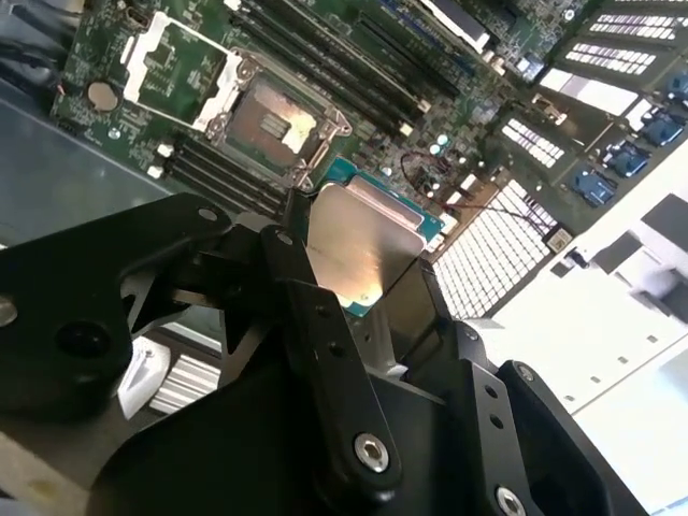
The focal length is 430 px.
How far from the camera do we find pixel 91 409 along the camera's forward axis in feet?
0.195

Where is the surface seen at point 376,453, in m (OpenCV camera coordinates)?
(0.005, 0.029, 0.063)

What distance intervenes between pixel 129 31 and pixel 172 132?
7.2 centimetres

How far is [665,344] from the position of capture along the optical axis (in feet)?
1.621

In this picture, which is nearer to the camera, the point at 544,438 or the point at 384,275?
the point at 544,438

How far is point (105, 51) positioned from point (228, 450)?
0.330 meters

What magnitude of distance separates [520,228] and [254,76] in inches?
8.37

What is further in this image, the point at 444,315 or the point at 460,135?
the point at 460,135

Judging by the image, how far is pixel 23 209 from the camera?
32.9 cm

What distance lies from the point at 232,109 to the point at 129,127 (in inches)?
3.28

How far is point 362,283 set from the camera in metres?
0.156

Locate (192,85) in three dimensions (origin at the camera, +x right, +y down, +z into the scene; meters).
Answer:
(-0.110, -0.126, 0.310)

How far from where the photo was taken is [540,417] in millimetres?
99

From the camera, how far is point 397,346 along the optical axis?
5.34 inches

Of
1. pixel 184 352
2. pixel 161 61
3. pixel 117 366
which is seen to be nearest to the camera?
pixel 117 366

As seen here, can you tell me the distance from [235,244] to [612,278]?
451mm

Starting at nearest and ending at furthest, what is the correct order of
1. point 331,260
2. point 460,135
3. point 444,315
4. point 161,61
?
1. point 444,315
2. point 331,260
3. point 161,61
4. point 460,135

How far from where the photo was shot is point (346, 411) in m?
0.066

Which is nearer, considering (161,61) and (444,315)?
(444,315)

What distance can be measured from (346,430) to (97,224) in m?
0.062

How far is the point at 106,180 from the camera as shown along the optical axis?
32.5 centimetres

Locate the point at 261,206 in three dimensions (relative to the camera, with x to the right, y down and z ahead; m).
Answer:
(-0.069, -0.043, 0.359)

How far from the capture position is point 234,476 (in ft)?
0.194
